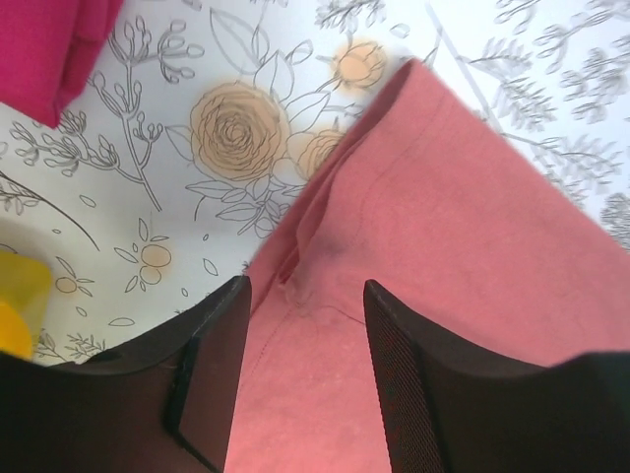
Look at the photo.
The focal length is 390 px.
I need to know which of the surface at (508, 235) and the surface at (254, 75) is farther from the camera.
1. the surface at (254, 75)
2. the surface at (508, 235)
2
Give me the range from the camera to the surface at (505, 67).
1. 161 millimetres
2. 91 millimetres
1
How far apart are the surface at (245, 34) and the surface at (508, 235) in real space, point to point?
1. 279 millimetres
2. 151 millimetres
2
How far away from the viewer does the surface at (290, 184) sit?
1. 311 millimetres
2. 167 millimetres
3. 90 millimetres
2
the depth at the surface at (245, 34)?
1. 485 millimetres
2. 891 millimetres
3. 143 millimetres
4. 264 millimetres
3
How far is the surface at (619, 246) from me, looking through this camera?
1. 837 millimetres
2. 412 millimetres
3. 202 millimetres
4. 99 millimetres
3
